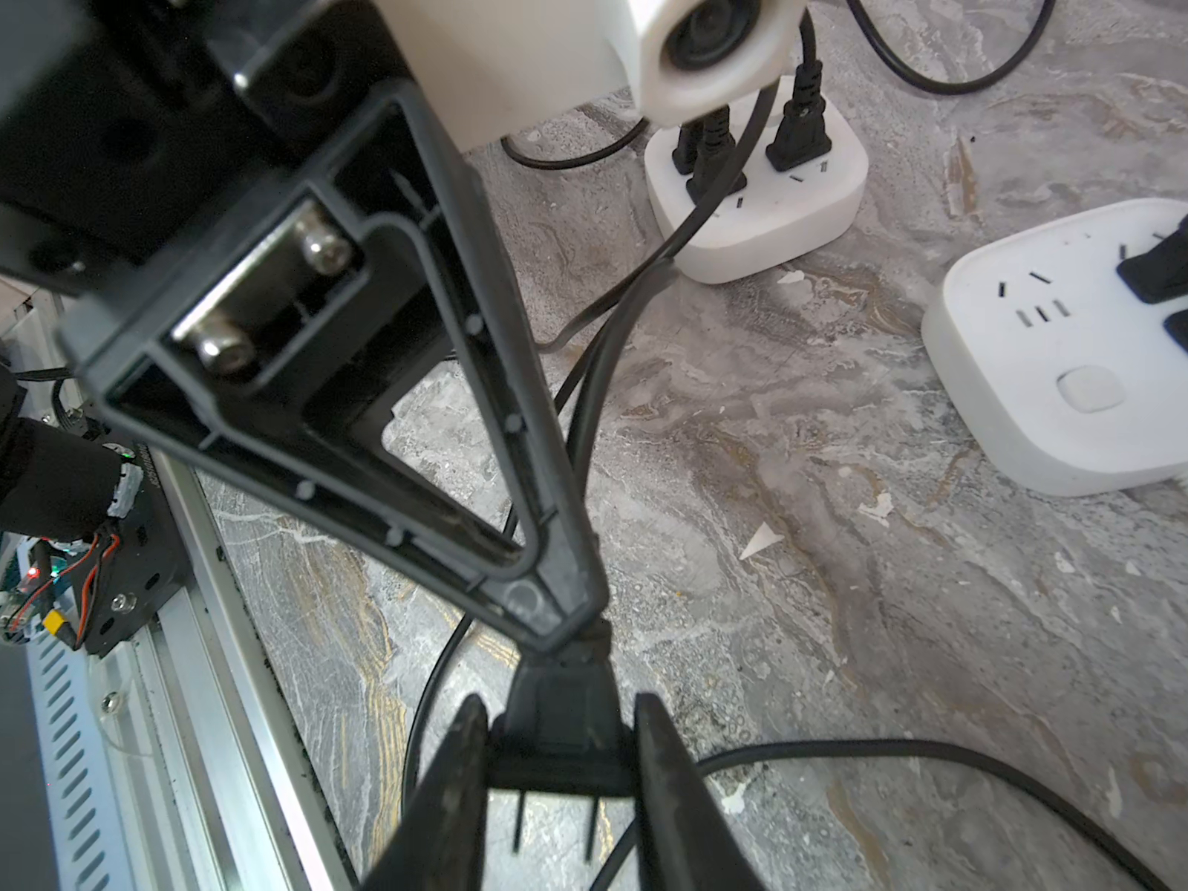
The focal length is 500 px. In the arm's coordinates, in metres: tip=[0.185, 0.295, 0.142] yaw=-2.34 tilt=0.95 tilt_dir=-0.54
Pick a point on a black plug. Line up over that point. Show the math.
Black plug: pixel (557, 716)
Going straight down, the gripper lands at: (568, 723)
Offset right in the image ≈ 0.001 m
Offset up in the image ≈ 0.001 m
Image right, in the arm's axes = (cos(yaw), sin(yaw)) = (cos(-2.34), sin(-2.34)) = (-0.696, -0.718)
Image up, in the arm's axes = (-sin(yaw), cos(yaw)) = (0.718, -0.696)
Move = offset right × image right + offset up × image up = 0.001 × (-0.696, -0.718) + 0.001 × (0.718, -0.696) = (0.000, -0.001) m
Goal = tip + move = (0.185, 0.295) + (0.000, -0.001) = (0.185, 0.294) m
Length of the move = √(0.000² + (-0.001)²) = 0.001 m
Lined up already (within 0.02 m)? 0.001 < 0.02, so yes
